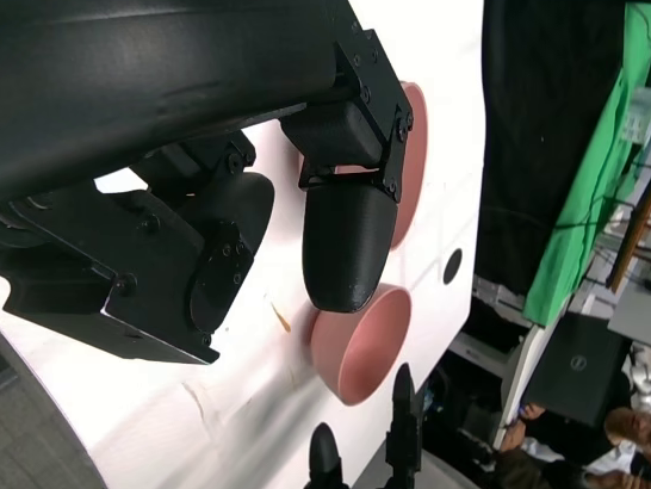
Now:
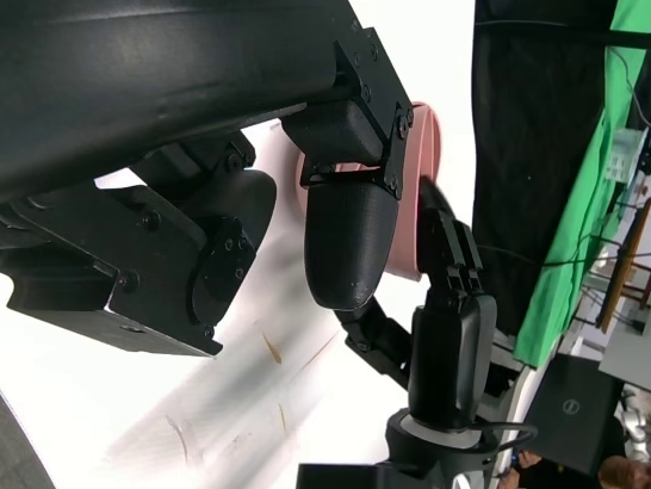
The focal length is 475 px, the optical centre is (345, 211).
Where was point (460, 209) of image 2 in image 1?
[469, 175]
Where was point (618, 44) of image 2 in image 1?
[639, 0]
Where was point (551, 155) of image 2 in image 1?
[565, 117]
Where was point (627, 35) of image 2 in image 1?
out of view
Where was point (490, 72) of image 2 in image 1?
[504, 30]
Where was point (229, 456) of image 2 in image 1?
[243, 416]
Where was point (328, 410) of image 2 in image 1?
hidden
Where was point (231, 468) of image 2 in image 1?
[246, 426]
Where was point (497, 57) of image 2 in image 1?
[512, 15]
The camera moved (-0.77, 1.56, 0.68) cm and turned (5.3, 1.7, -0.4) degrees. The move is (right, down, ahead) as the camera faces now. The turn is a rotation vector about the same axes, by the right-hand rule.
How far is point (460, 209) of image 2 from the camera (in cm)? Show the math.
In image 1: (469, 175)
Lens distortion: small
With the camera's turn undone = (469, 175) rotated by (-5.3, -1.7, 0.4) degrees = (454, 220)
Disparity in y = 220 - 209 = 11 px
Pixels from centre = 220 - 211 = 9 px
Depth = (focal length * move down - pixels from centre * move ahead) / disparity = (475 * 1.56 - 9 * 0.68) / 11 = (741 - 6.12) / 11 = 734.88 / 11 = 66.8 cm
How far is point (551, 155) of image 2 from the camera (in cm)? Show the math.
In image 1: (565, 117)
Lens distortion: small
With the camera's turn undone = (565, 117) rotated by (-5.3, -1.7, 0.4) degrees = (546, 164)
Disparity in y = 164 - 155 = 9 px, too small to triangulate
Depth by eye: about 95.0 cm
